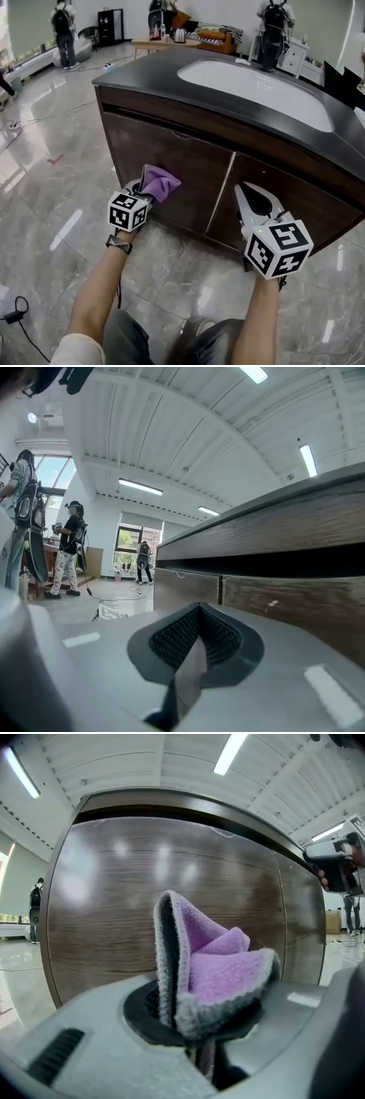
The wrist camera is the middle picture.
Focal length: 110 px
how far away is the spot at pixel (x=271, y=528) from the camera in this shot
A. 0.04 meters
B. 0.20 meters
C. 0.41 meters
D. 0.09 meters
D.
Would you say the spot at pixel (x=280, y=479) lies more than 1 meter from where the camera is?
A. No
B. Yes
B.
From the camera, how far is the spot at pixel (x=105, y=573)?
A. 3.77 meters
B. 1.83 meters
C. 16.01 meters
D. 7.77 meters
A.
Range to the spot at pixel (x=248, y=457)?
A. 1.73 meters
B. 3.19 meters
A.
